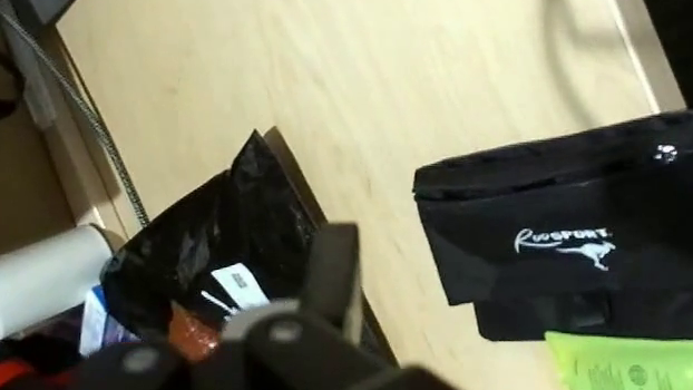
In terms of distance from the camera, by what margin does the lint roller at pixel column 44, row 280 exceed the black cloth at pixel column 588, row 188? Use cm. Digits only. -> 37.8
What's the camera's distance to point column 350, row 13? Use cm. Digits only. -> 46.5
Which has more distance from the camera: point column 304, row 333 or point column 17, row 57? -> point column 17, row 57
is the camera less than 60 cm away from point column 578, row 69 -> yes
